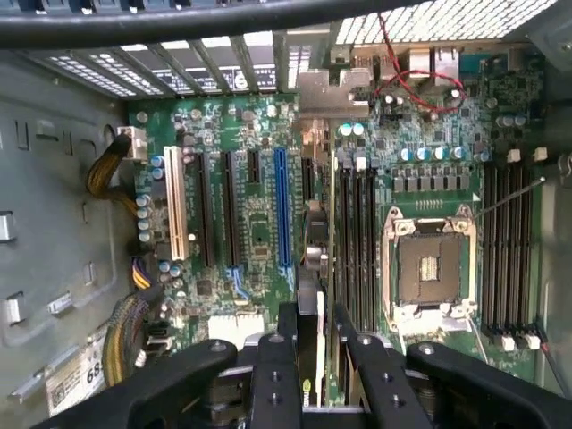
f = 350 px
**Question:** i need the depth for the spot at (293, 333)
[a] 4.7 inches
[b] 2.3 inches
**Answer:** [a]

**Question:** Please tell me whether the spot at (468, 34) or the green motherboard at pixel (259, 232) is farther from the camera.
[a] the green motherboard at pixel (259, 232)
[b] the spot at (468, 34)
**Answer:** [a]

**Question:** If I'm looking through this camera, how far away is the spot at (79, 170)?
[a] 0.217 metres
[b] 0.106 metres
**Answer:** [a]

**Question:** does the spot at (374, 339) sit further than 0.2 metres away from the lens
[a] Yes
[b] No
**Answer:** [b]

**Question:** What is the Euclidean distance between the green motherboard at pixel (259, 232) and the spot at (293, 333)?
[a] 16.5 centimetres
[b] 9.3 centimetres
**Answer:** [a]

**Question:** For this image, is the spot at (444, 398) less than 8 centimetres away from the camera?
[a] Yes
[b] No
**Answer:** [b]

